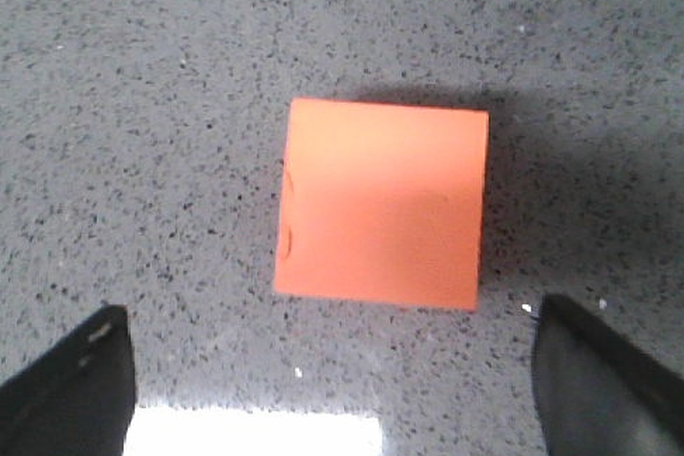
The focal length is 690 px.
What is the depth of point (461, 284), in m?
0.20
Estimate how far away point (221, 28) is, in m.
0.29
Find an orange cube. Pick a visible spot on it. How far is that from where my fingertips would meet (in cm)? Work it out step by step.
Where the fingertips would meet: at (350, 354), depth ≈ 11.7 cm
Orange cube: at (382, 191), depth ≈ 21.0 cm
Ahead = object depth - fingertip depth = 21.0 - 11.7 = 9.3 cm
Right of the fingertips ≈ 1.2 cm
Down from the fingertips ≈ -2.4 cm
Total distance = √(ahead² + right² + down²) = √(9.3² + 1.2² + (-2.4)²) = 9.7 cm
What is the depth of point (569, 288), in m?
0.26
